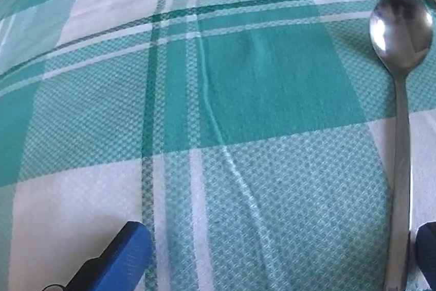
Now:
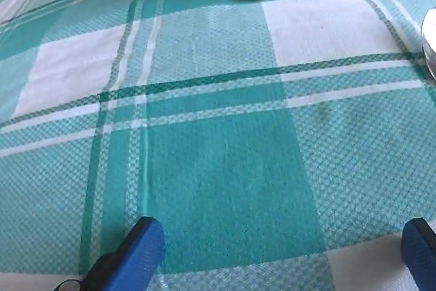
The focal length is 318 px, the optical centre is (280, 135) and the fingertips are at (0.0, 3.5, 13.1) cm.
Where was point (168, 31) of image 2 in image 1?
out of view
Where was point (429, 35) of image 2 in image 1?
out of view
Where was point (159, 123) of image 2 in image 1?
[212, 34]
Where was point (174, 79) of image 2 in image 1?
[221, 2]
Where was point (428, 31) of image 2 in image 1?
out of view
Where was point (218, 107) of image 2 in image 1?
[263, 21]
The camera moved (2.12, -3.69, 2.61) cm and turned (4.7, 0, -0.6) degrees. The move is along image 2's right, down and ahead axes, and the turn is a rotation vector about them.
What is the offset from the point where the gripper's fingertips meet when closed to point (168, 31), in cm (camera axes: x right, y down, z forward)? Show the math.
Match in image 1: out of view, so can't triangulate
Estimated depth ≈ 19.2 cm
Right of the camera ≈ -7.3 cm
Down from the camera ≈ -6.8 cm
From the fingertips = (right, down, depth) - fingertips = (-7.3, -6.8, 19.2) - (0.0, 3.5, 13.1) = (-7.3, -10.3, 6.1) cm
Between the fingers? no
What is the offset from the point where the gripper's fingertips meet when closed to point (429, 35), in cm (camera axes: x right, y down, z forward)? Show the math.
Match in image 1: out of view, so can't triangulate
Estimated depth ≈ 16.6 cm
Right of the camera ≈ 8.7 cm
Down from the camera ≈ -5.9 cm
From the fingertips = (right, down, depth) - fingertips = (8.7, -5.9, 16.6) - (0.0, 3.5, 13.1) = (8.7, -9.4, 3.5) cm
Between the fingers? no
